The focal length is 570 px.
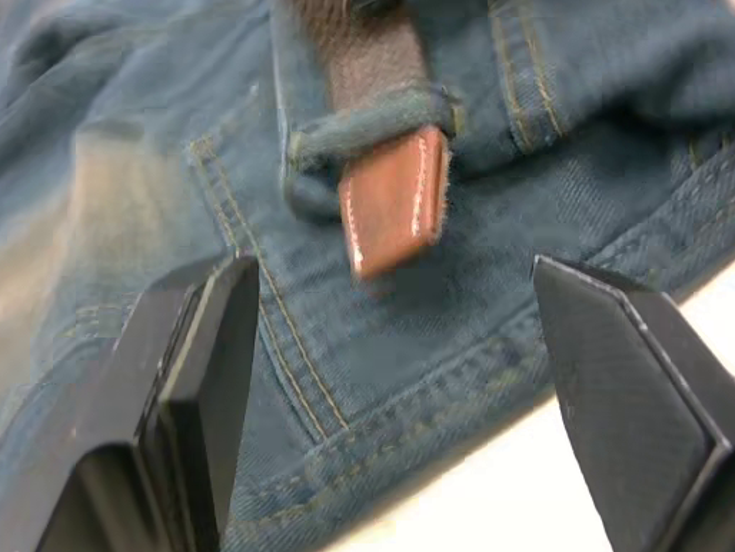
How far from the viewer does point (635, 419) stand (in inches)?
2.90

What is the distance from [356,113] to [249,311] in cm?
6.7

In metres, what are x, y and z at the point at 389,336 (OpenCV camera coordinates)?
(0.005, 0.015, 0.140)

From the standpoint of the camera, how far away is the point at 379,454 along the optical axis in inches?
5.09

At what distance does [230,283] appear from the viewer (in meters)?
0.086

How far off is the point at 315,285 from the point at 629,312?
94 millimetres

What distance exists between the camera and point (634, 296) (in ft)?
0.267

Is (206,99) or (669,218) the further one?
(206,99)

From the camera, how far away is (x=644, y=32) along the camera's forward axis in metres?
0.133

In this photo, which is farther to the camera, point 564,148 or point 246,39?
point 246,39

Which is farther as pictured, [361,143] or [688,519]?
[361,143]

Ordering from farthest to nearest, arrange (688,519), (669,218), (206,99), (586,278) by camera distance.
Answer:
(206,99) > (669,218) > (586,278) > (688,519)

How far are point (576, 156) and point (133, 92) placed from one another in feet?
0.692

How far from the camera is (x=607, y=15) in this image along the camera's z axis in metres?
0.143

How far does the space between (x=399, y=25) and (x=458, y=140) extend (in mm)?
46

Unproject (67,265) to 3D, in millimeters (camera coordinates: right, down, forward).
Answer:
(-115, -4, 210)

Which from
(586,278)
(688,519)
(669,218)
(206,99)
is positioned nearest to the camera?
(688,519)

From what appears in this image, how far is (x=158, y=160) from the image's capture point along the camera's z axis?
0.228m

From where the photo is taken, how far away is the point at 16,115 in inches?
11.01

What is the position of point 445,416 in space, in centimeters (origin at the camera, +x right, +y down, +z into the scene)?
(1.7, 3.1, 12.7)

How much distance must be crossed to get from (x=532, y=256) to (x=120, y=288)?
0.452ft

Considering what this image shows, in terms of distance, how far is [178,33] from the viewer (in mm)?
277

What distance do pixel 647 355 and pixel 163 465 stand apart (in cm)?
6.0
